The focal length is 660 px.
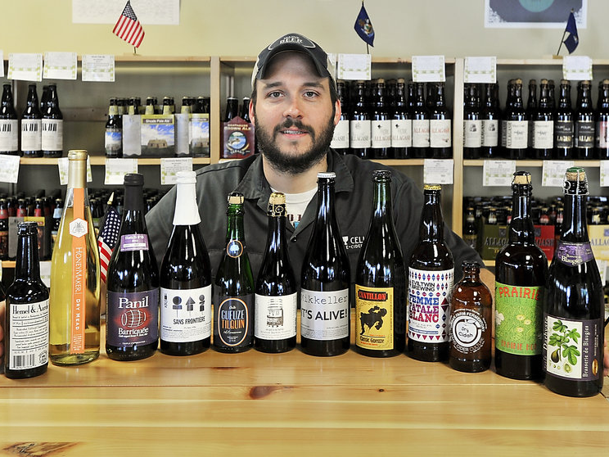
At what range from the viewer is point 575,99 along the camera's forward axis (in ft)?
10.4

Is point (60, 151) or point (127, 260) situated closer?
point (127, 260)

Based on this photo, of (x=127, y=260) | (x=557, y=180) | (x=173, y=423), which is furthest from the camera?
(x=557, y=180)

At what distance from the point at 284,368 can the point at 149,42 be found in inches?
99.5

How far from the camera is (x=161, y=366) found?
1015 mm

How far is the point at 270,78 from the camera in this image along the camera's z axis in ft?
5.63

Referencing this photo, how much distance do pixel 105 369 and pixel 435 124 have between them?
2123 millimetres

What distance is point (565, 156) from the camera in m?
2.90

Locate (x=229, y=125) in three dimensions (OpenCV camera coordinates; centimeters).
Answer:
(-32, -44, 279)

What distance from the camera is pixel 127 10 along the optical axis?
2.86m

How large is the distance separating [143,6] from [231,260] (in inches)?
95.8

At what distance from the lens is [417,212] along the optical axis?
1.86 m

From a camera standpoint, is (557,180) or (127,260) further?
(557,180)

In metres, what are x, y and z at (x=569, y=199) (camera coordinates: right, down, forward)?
(0.37, -0.04, 0.92)

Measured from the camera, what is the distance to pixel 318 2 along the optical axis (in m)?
3.15

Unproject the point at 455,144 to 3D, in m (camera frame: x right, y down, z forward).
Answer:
(0.64, -0.36, 2.82)

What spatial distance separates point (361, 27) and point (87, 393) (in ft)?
7.66

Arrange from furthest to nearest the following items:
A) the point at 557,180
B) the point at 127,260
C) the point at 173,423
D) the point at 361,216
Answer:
the point at 557,180 > the point at 361,216 > the point at 127,260 > the point at 173,423

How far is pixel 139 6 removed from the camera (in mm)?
3149

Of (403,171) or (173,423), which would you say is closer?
(173,423)

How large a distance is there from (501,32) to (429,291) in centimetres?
249

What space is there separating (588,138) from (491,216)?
542 millimetres

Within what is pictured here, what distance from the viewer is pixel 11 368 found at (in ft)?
3.15
